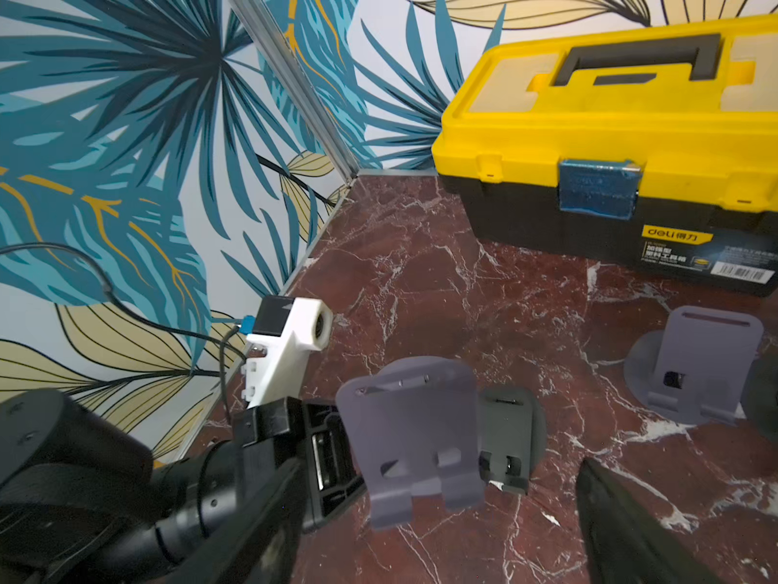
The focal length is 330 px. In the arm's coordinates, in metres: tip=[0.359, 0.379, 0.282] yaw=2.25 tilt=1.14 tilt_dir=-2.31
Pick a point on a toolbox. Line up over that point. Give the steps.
Toolbox: pixel (696, 151)
Spot straight below the gripper: (528, 531)
Offset right in the image ≈ 0.173 m
Offset up in the image ≈ 0.209 m
Image right, in the arm's axes = (cos(yaw), sin(yaw)) = (cos(2.25), sin(2.25)) = (-0.628, 0.778)
Image up, in the arm's axes = (-sin(yaw), cos(yaw)) = (-0.778, -0.628)
Move = offset right × image right + offset up × image up = 0.173 × (-0.628, 0.778) + 0.209 × (-0.778, -0.628) = (-0.271, 0.003) m
Goal = tip + move = (0.359, 0.379) + (-0.271, 0.003) = (0.088, 0.382) m
Length of the move = √((-0.271)² + 0.003²) = 0.271 m
Already lined up (within 0.02 m)? 0.271 ≥ 0.02, so no
